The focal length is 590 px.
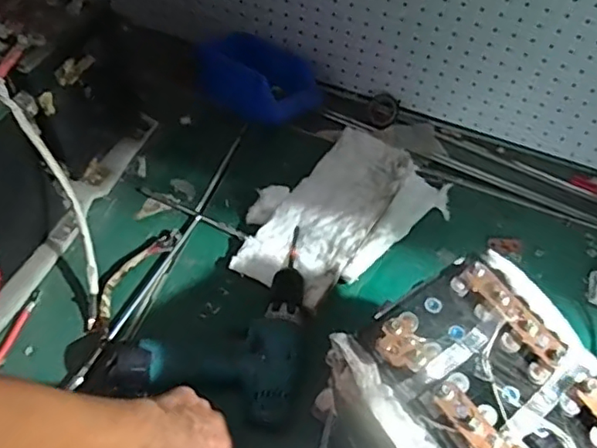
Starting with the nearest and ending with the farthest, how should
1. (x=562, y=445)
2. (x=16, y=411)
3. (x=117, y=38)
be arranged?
(x=16, y=411)
(x=562, y=445)
(x=117, y=38)

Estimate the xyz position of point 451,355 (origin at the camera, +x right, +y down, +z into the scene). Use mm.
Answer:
(123, 106, 478)

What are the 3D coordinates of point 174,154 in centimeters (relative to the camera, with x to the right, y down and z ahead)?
(-17.8, -10.1, 85.7)

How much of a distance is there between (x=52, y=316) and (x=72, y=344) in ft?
0.165

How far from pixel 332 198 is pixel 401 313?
0.302 meters

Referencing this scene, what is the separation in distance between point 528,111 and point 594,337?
0.335 metres

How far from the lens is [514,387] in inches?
18.62

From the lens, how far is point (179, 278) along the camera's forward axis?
2.466 feet

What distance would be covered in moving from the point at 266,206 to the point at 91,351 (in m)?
0.276

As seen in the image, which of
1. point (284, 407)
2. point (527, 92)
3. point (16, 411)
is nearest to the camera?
point (16, 411)

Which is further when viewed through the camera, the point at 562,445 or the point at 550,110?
the point at 550,110

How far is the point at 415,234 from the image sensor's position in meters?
0.790

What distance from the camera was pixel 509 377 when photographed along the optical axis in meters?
0.478

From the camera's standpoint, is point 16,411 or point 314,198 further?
point 314,198

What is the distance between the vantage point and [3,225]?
692mm

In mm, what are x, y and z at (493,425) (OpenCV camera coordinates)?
(150, 155, 455)

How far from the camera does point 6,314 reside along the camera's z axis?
70.8 cm

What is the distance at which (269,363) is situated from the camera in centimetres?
66.2

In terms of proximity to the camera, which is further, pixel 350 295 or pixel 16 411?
pixel 350 295

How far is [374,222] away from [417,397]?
32.9 centimetres

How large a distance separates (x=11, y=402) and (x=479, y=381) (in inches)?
13.14

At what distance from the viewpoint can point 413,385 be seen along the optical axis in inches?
18.42

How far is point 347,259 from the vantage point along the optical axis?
74.2 cm
